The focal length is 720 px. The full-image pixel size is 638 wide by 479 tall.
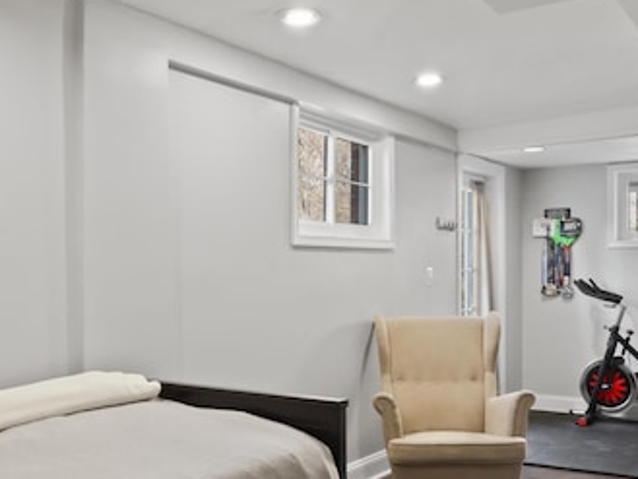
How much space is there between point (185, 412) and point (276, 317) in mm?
1385

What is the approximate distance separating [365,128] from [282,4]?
5.47 feet

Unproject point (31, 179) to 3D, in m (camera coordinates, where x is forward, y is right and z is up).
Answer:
(2.63, -1.04, 0.21)

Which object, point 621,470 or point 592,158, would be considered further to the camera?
point 592,158

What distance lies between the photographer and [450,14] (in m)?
3.01

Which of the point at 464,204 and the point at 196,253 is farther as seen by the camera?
the point at 464,204

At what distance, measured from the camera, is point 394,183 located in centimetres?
467

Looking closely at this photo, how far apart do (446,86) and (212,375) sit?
83.2 inches

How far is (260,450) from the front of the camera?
1880 mm

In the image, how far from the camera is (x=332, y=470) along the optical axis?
79.5 inches

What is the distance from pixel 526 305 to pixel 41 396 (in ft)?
17.7

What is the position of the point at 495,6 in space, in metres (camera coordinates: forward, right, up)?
(2.12, 0.51, 0.66)

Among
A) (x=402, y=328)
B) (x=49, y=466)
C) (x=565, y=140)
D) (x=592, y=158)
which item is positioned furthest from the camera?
(x=592, y=158)

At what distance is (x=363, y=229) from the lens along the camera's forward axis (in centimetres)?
455

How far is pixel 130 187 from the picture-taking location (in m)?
2.89

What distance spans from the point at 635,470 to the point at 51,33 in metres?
4.08

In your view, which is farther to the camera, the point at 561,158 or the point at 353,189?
the point at 561,158

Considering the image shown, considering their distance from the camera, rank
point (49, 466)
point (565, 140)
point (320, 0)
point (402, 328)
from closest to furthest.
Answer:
1. point (49, 466)
2. point (320, 0)
3. point (402, 328)
4. point (565, 140)

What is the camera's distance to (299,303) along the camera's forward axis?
381cm

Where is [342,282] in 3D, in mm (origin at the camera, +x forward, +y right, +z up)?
(4152, 134, -252)

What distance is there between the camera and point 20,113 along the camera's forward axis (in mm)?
2614

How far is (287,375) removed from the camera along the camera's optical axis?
12.2 feet

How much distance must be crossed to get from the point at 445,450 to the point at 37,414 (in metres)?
1.98
